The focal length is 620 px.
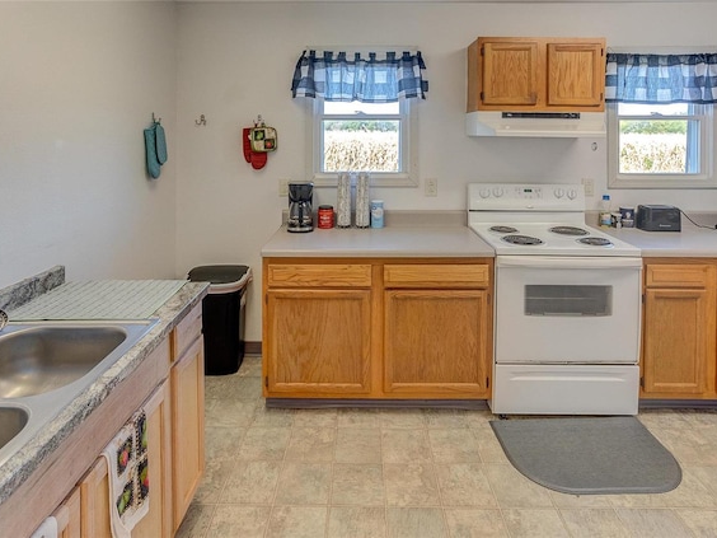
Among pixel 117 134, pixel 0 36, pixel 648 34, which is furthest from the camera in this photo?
pixel 648 34

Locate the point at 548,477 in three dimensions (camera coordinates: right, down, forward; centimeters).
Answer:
(79, 87, 254)

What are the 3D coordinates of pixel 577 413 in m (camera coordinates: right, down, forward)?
(1.13, 0.74, 3.12)

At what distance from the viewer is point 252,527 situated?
2.24 meters

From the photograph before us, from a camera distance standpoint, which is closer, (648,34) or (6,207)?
(6,207)

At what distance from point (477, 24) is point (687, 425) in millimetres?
2573

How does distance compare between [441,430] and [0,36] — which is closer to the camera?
[0,36]

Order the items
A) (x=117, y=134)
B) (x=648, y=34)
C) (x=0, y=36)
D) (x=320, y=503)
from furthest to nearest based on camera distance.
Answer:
1. (x=648, y=34)
2. (x=117, y=134)
3. (x=320, y=503)
4. (x=0, y=36)

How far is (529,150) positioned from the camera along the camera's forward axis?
12.7 feet

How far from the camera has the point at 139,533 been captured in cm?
167

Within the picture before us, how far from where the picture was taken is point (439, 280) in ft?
10.1

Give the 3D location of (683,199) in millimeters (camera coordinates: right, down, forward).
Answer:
(2069, -446, 3857)

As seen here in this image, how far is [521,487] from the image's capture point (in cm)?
248

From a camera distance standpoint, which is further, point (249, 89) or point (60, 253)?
point (249, 89)

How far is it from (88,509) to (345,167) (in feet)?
9.58

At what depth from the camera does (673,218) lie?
11.9 feet

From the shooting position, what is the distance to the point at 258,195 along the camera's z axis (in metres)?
3.96

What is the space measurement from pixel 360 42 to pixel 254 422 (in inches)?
92.3

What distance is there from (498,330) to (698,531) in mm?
1222

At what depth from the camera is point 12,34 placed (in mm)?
2076

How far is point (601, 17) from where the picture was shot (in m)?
3.74

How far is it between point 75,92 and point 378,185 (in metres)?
1.87

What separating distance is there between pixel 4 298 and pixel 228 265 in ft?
6.75
